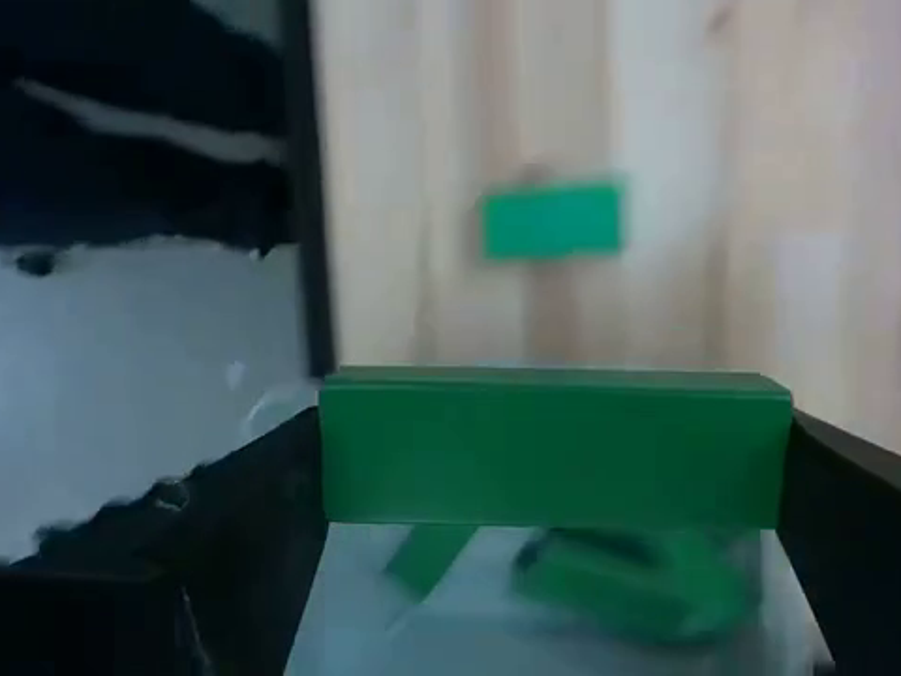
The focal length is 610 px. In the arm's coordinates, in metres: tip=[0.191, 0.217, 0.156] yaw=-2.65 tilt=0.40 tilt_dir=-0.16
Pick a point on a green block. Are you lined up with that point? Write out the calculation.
Green block: pixel (554, 445)
Where the gripper would land: (560, 437)
Error right in the image ≈ 0.003 m
Error up in the image ≈ 0.004 m
Image right, in the arm's axes = (cos(yaw), sin(yaw)) = (cos(-2.65), sin(-2.65)) = (-0.882, -0.472)
Image up, in the arm's axes = (-sin(yaw), cos(yaw)) = (0.472, -0.882)
Move = error right * image right + error up * image up = 0.003 * (-0.882, -0.472) + 0.004 * (0.472, -0.882) = (-0.001, -0.005) m
New position = tip + move = (0.191, 0.217) + (-0.001, -0.005) = (0.190, 0.212) m
Length of the move = sqrt((-0.001)^2 + (-0.005)^2) = 0.005 m
Lined up (within 0.02 m)? 0.005 < 0.02, so yes
